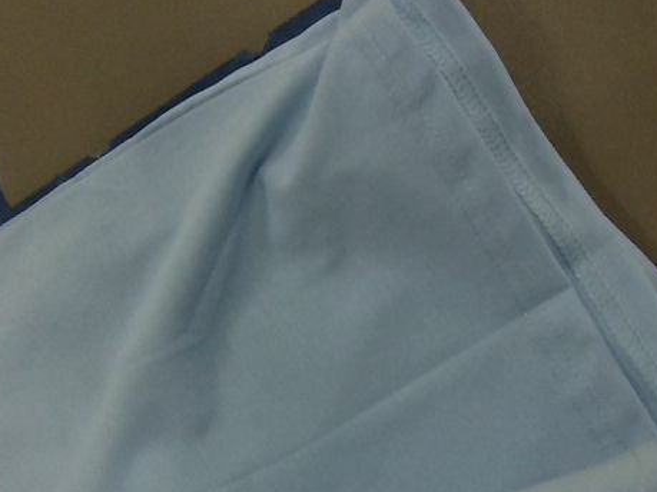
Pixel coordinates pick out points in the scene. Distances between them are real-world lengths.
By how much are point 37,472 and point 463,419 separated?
17.7 centimetres

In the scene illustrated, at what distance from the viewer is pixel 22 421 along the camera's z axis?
11.09 inches

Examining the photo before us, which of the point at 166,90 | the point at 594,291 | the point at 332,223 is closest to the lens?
the point at 594,291

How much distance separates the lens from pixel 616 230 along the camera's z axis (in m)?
0.22

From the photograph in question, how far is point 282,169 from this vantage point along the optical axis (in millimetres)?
251

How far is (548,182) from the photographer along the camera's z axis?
226mm

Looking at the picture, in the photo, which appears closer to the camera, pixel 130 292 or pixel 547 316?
pixel 547 316

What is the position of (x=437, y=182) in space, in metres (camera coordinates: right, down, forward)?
(0.039, -0.023, 0.237)

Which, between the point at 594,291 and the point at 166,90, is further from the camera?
the point at 166,90

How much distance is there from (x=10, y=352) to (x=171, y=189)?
9.8 cm

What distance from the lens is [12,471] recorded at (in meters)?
0.28

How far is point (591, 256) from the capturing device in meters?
0.22

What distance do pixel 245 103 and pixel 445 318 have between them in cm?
11.1

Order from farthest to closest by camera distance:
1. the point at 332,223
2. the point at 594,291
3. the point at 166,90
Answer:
1. the point at 166,90
2. the point at 332,223
3. the point at 594,291

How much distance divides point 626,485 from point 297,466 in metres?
0.12

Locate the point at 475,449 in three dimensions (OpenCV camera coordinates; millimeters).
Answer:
(53, 73, 232)

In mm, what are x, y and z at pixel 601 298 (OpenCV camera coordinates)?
(94, 18, 222)

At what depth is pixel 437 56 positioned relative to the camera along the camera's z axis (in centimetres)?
23.8

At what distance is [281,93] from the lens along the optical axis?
252 millimetres

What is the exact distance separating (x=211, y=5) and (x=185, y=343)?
0.13 metres

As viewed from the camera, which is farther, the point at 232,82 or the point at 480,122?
the point at 232,82

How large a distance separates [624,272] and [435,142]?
3.16 inches

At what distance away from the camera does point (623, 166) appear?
22.2 cm
